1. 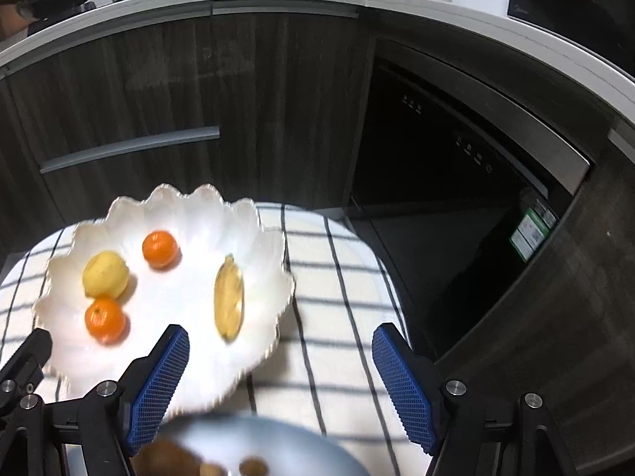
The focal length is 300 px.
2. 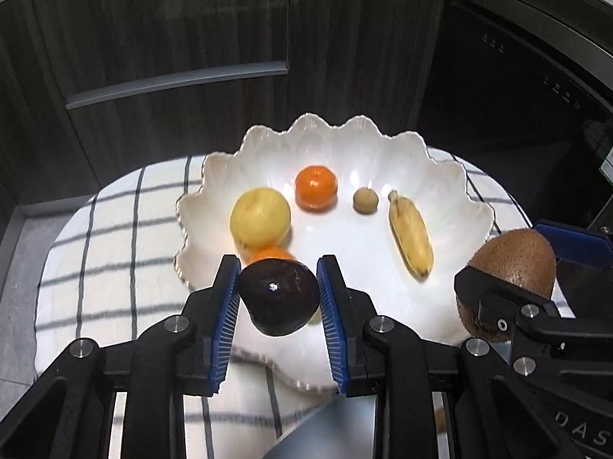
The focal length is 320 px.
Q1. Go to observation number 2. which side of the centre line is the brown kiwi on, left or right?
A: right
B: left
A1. A

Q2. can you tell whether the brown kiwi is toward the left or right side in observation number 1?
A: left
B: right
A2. A

